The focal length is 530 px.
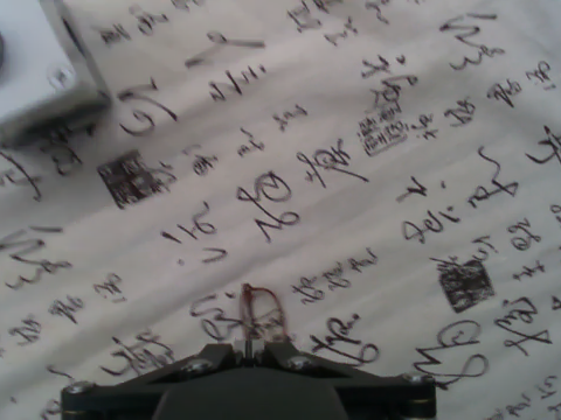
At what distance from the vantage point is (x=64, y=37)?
0.25 meters

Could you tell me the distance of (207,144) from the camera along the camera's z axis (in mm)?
329

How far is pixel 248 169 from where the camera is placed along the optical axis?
1.096 ft

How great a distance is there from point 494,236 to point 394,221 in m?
0.07

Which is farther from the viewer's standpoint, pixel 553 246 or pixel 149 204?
pixel 553 246

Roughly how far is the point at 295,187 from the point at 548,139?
0.17 meters

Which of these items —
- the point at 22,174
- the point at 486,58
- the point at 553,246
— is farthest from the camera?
the point at 553,246

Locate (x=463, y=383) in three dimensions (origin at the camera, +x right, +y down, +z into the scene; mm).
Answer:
(123, 117, 365)

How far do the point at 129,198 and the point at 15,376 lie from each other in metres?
0.13

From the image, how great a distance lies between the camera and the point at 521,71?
0.34m

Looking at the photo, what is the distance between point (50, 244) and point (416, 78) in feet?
0.82

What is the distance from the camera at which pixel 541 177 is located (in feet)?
1.17

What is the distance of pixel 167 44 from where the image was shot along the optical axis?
320 millimetres

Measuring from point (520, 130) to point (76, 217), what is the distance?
28.9cm

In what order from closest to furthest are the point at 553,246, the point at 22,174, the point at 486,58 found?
the point at 22,174 < the point at 486,58 < the point at 553,246

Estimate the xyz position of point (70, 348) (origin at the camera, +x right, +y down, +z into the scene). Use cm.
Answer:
(-13.3, 8.8, 33.3)

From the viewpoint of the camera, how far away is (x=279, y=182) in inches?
13.28

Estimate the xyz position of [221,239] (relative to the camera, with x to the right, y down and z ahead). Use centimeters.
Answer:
(-3.8, 1.9, 33.7)

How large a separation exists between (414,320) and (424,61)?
0.552ft

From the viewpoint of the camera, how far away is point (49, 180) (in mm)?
320

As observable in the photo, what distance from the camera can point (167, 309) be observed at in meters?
0.34

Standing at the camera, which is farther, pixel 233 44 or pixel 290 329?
pixel 290 329
